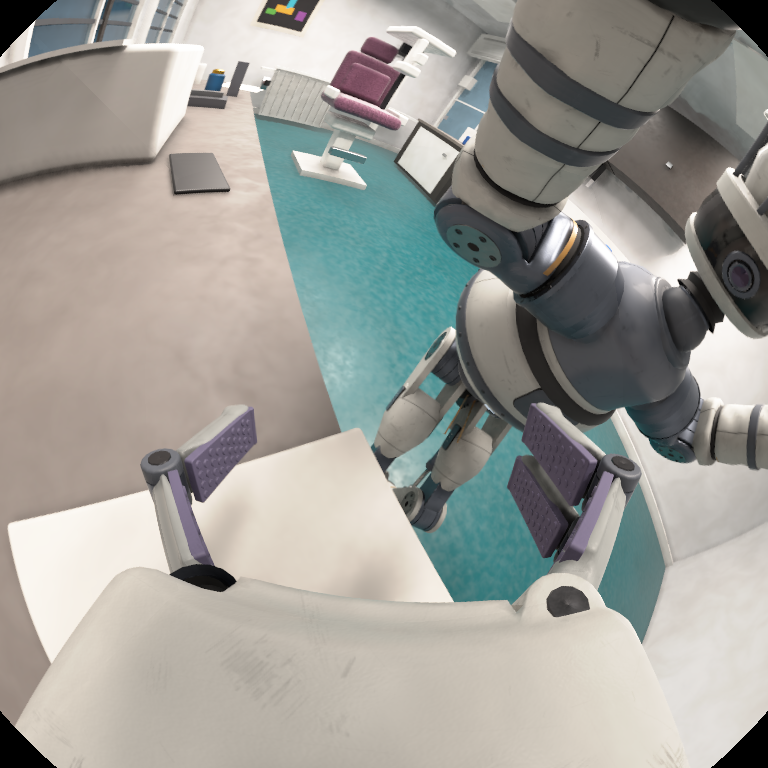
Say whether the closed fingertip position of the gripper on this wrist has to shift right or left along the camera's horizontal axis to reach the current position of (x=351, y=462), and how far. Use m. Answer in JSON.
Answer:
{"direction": "left", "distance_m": 0.026}

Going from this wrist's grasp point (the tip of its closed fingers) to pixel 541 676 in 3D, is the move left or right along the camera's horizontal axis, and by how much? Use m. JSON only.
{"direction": "right", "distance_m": 0.017}

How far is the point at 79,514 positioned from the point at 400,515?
0.766ft

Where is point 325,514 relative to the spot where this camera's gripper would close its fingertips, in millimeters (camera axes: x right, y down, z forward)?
(-42, 67, 68)

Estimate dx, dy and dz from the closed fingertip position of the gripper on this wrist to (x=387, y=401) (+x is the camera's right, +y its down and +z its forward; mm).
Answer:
(14, 53, 1211)

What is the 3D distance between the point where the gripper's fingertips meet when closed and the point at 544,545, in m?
0.08

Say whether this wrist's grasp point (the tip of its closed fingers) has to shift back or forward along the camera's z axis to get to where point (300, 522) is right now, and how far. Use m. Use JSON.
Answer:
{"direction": "forward", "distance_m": 0.056}

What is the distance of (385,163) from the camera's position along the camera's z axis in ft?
12.31

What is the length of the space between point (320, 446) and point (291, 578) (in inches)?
3.92

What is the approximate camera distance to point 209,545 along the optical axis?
147 millimetres

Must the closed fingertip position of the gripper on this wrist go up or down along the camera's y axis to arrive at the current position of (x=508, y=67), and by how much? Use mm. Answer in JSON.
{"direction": "up", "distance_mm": 179}

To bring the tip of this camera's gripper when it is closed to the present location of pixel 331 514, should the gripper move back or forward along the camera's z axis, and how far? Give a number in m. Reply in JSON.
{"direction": "forward", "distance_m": 0.070}

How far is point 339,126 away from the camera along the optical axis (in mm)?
2007

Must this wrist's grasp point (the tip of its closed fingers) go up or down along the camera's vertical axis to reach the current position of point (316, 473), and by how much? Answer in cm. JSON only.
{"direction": "down", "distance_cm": 4.1}

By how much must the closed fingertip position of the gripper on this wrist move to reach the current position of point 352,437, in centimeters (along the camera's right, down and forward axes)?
(-2.6, 1.9, 11.2)

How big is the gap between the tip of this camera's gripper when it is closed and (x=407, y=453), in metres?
1.15

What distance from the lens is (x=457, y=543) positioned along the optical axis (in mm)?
1111

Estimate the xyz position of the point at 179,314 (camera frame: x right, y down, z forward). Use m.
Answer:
(-0.185, -0.063, 0.227)

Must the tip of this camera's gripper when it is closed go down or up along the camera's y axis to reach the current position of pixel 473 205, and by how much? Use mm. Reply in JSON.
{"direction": "up", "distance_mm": 161}

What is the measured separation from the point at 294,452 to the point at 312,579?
9.1 cm
